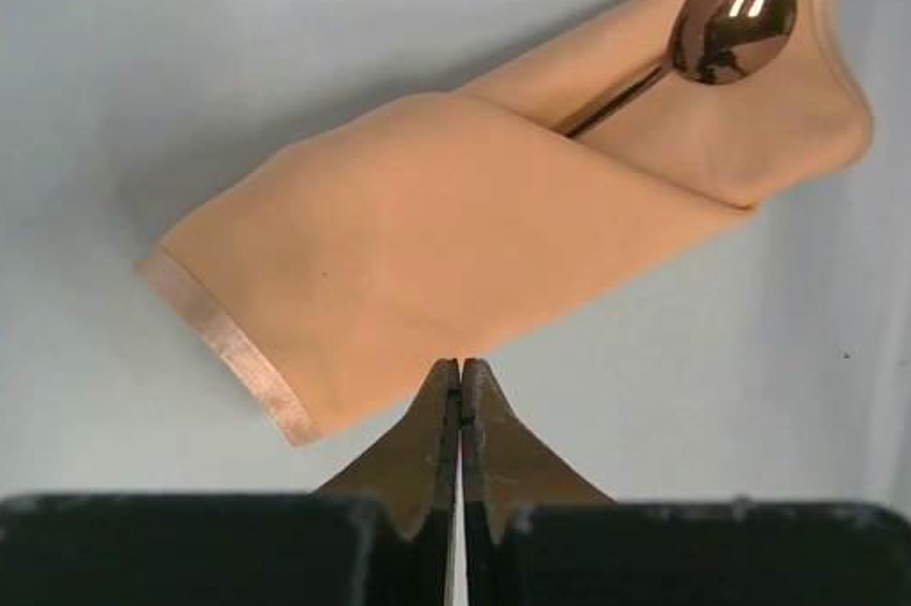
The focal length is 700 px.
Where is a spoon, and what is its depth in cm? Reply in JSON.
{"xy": [733, 27], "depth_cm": 25.3}
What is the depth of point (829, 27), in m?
0.277
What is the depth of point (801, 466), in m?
0.403
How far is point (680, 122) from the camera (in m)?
0.248
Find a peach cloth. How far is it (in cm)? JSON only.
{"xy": [432, 229], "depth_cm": 18.9}
